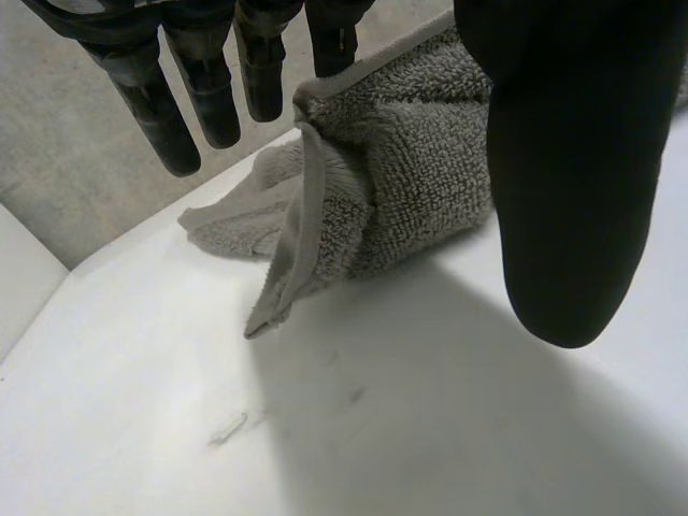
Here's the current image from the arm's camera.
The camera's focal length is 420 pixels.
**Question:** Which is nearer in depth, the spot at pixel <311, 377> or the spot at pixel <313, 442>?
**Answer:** the spot at pixel <313, 442>

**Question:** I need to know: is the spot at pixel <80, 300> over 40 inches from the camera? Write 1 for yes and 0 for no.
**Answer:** 0

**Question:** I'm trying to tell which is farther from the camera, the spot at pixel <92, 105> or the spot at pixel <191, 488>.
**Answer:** the spot at pixel <92, 105>

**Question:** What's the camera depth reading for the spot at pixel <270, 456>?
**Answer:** roughly 5.4 inches

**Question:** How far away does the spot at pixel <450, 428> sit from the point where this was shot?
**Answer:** roughly 4.5 inches

